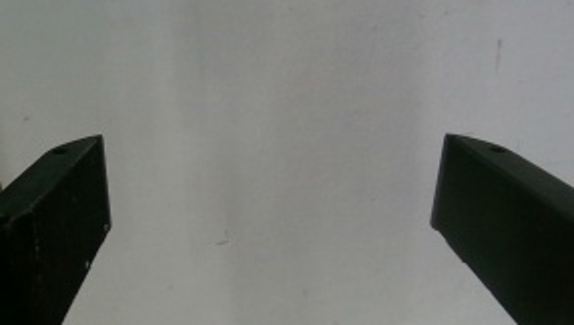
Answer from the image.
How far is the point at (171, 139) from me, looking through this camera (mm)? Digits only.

197

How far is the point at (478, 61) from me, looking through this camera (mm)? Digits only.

210

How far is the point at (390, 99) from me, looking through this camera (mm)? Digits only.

208

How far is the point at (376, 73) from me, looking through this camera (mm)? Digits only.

203

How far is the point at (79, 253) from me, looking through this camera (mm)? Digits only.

81

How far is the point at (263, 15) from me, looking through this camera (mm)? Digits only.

185

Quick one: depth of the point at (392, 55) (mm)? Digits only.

201

